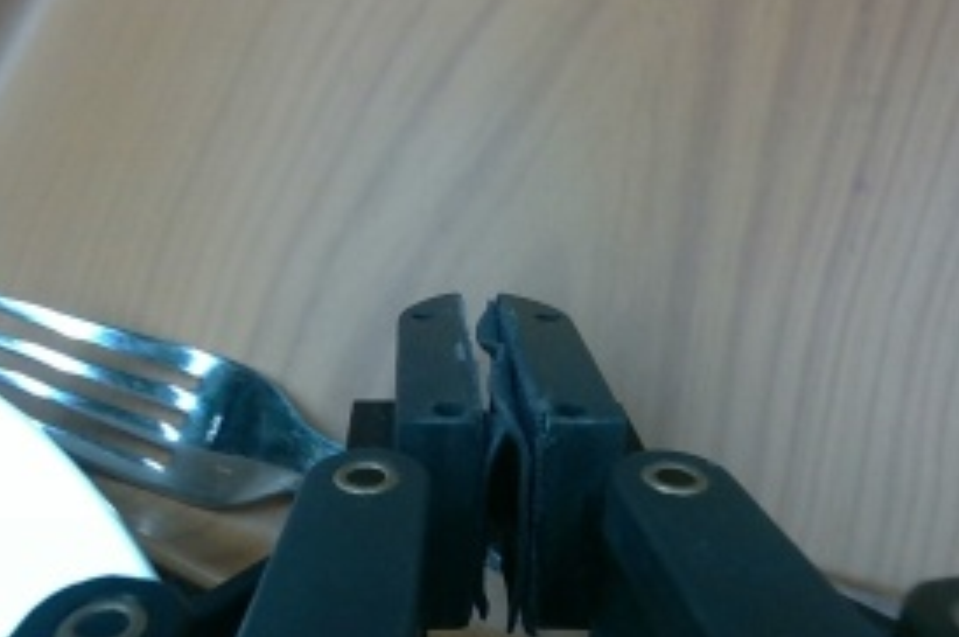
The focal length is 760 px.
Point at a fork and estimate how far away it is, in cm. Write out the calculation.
Location: (208, 439)
Edge pixels: (102, 469), (148, 337)
Span in pixels = √((148 − 102)² + (469 − 337)²) = 140 px
Real span ≈ 2.4 cm
Distance = focal length × real span / span in pixels = 760 × 2.4 / 140 = 13.0 cm
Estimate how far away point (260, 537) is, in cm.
11.6
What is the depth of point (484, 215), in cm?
12.3
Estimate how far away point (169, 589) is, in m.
0.065
